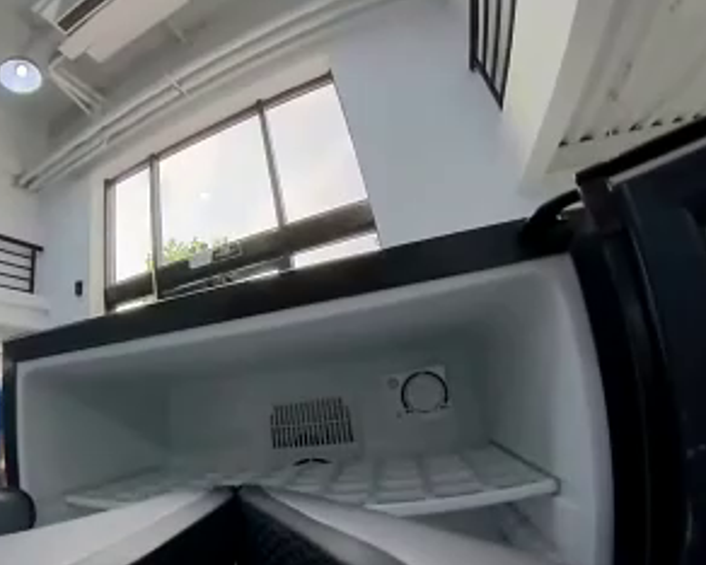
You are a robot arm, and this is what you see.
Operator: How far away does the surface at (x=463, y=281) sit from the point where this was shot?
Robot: 0.6 ft.
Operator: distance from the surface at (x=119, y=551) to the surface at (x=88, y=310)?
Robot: 15.4 ft.
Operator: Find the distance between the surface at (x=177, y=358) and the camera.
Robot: 0.8 ft.
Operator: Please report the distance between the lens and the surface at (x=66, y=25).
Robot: 8.9 ft.
